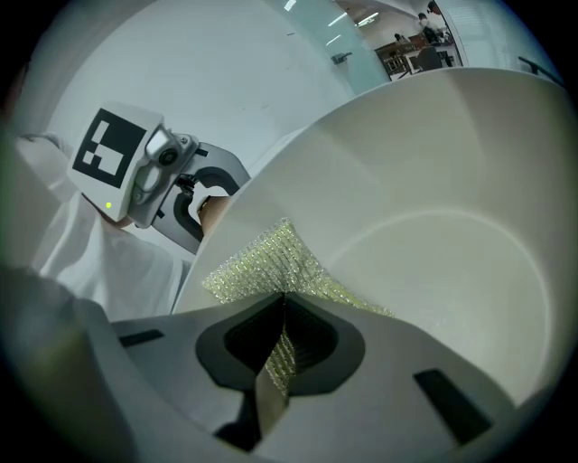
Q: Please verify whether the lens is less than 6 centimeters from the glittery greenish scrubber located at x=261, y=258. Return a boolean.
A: False
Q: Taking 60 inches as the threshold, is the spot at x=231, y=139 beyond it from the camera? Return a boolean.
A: False
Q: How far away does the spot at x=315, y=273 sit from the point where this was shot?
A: 11.5 centimeters.
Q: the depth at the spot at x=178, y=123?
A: 57.9 centimeters.
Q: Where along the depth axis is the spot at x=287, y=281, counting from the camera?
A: 11.3 centimeters.
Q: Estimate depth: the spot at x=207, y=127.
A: 66.9 centimeters.
